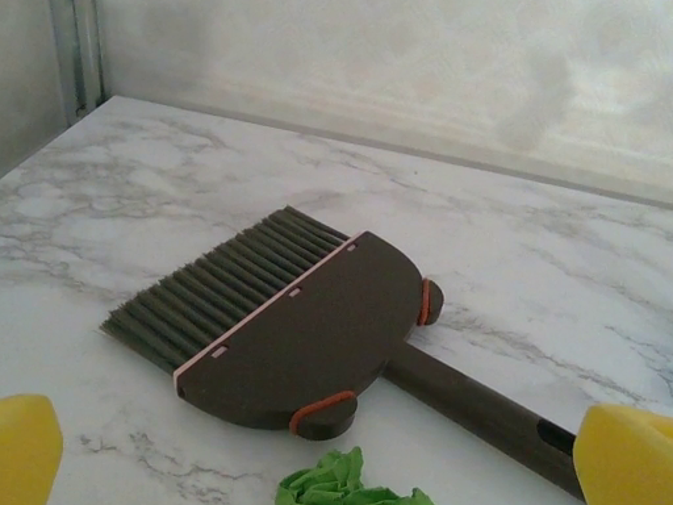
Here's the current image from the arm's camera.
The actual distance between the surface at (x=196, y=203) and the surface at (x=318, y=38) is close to 19 centimetres.
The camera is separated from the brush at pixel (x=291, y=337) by 24 centimetres.
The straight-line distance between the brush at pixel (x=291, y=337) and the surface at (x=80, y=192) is 19 centimetres.
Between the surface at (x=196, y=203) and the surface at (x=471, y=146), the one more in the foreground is the surface at (x=196, y=203).
